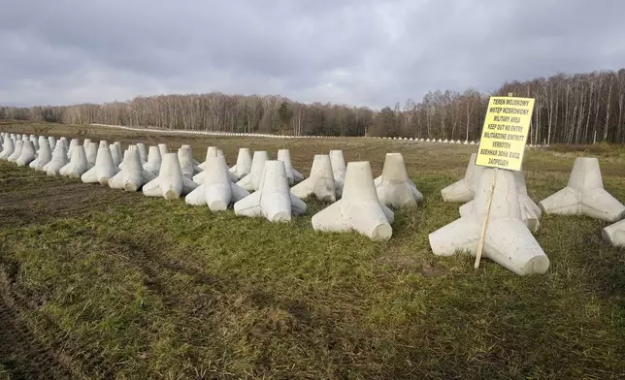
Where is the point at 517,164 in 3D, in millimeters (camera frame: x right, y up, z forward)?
(2488, 312, 5289)

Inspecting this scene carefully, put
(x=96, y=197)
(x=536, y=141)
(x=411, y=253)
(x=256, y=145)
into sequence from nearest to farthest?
(x=411, y=253) → (x=96, y=197) → (x=256, y=145) → (x=536, y=141)

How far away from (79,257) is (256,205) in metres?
3.23

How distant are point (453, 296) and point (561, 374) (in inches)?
54.0

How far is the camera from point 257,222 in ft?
25.3

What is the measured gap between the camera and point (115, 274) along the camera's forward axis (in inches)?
202

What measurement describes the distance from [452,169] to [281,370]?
17.3m

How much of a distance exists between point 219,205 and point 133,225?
1.74 metres

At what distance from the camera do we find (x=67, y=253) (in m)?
5.90

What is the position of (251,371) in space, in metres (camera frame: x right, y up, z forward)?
(-0.45, -1.36, 3.26)

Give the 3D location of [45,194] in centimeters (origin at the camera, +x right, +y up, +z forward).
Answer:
(-677, -11, 1105)

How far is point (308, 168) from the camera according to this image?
62.3 ft

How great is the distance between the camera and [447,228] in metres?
6.08

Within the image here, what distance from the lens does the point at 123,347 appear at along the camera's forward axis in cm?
356

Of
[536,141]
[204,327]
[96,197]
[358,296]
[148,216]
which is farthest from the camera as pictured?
[536,141]

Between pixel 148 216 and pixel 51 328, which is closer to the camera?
pixel 51 328

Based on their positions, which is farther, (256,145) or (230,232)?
(256,145)

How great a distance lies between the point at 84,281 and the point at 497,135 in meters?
5.19

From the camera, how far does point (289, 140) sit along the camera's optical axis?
43312 millimetres

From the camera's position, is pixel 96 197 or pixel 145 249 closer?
pixel 145 249

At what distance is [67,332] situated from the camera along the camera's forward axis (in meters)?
3.82

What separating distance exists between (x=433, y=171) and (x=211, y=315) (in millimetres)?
15301

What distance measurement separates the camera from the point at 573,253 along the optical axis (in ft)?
19.6
